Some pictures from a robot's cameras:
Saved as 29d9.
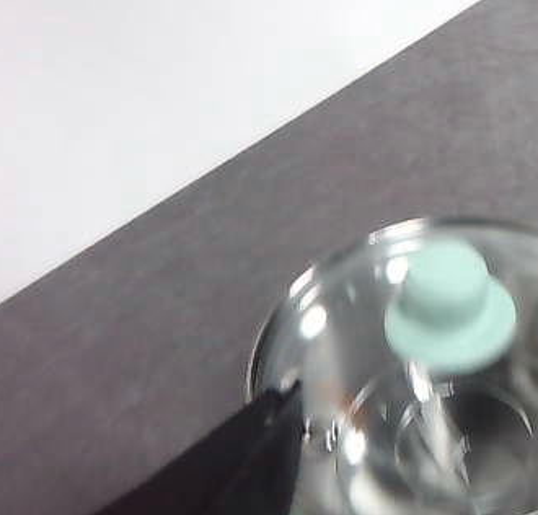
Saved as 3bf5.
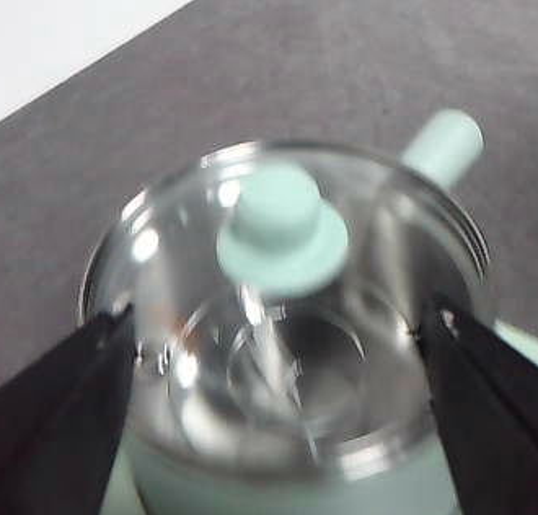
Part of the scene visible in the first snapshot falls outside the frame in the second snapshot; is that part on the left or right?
left

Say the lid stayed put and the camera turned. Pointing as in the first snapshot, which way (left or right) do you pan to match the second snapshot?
right

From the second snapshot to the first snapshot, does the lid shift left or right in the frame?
right

